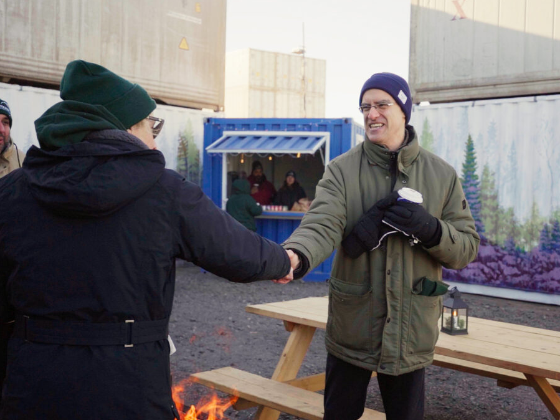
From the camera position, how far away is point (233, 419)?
4.36 m

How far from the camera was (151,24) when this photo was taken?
1081 cm

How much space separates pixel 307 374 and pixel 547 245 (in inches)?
203

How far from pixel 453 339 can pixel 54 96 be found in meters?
8.36

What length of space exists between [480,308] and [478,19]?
4.50 metres

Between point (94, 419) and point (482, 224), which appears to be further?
point (482, 224)

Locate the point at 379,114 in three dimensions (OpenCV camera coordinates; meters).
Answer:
(0.46, -0.44, 2.73)

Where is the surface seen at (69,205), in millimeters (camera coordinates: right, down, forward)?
(-580, -13, 1606)

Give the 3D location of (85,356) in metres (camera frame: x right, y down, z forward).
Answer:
(-0.55, 0.42, 1.66)

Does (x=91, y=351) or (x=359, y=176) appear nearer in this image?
(x=91, y=351)

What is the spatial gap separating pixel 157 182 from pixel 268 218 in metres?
9.19

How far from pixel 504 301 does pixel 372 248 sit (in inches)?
286

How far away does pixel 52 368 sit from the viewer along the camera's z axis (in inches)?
65.2

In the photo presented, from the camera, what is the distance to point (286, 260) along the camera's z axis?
214cm

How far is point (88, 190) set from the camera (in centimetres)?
159

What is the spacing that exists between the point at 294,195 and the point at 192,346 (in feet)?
19.5

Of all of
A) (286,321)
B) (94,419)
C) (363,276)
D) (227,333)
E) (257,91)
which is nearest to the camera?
(94,419)

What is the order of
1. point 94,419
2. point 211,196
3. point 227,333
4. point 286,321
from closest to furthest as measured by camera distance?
1. point 94,419
2. point 286,321
3. point 227,333
4. point 211,196

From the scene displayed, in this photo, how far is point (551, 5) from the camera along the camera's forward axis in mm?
8752

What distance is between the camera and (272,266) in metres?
2.04

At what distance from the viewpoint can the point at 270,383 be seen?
3951 millimetres

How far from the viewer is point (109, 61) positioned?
10.3m

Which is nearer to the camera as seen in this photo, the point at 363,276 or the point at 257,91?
the point at 363,276
